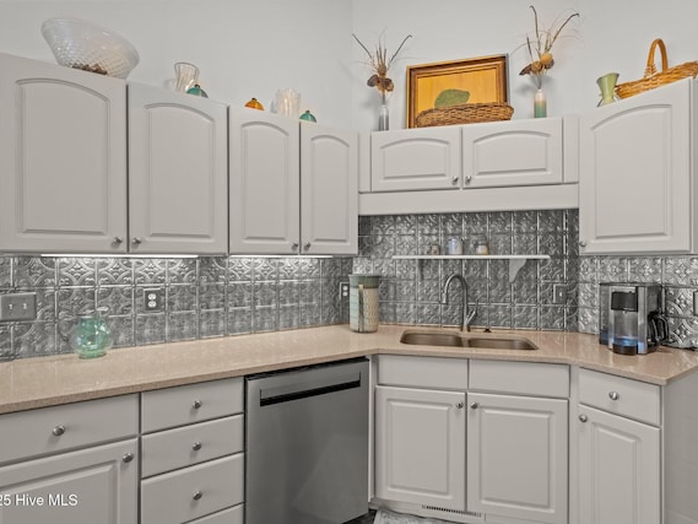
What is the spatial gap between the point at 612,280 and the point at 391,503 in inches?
65.7

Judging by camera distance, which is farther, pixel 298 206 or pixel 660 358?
pixel 298 206

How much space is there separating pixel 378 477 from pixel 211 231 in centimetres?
149

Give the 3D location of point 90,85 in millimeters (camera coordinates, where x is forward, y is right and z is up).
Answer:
(1776, -1033, 706)

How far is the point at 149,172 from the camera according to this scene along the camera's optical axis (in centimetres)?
193

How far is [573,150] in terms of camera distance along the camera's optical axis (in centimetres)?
225

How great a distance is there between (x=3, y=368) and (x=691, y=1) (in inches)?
131

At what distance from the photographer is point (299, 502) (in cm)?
192

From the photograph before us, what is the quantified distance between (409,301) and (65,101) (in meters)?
2.11

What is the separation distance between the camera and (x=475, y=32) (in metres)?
2.78

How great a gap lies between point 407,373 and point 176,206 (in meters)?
1.36

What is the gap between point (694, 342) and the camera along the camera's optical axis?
1933 mm

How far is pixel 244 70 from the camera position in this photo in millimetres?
2594

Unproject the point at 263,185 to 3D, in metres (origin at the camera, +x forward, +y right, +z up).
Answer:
(2.29, -0.44, 0.39)

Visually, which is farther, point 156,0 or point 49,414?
point 156,0

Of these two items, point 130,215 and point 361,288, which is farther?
point 361,288

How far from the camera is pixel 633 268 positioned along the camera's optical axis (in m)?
2.22

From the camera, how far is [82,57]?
179 centimetres

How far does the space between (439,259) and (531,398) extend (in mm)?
1078

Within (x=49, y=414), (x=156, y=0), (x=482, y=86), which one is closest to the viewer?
(x=49, y=414)

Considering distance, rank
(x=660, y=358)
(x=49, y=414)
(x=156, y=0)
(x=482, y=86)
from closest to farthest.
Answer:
1. (x=49, y=414)
2. (x=660, y=358)
3. (x=156, y=0)
4. (x=482, y=86)

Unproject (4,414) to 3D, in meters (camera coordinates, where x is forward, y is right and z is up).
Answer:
(1.32, -1.02, -0.45)

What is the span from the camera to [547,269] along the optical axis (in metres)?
2.62
